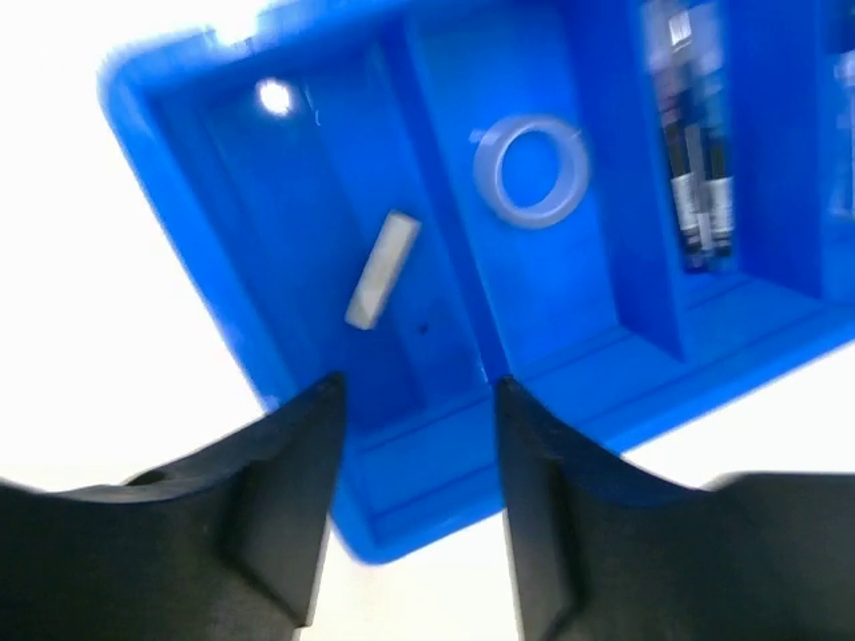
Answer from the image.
The side of the gripper that the blue tray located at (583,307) is on is the right.
For the fingertips to be even with the blue tray, the arm must advance 10.9 cm.
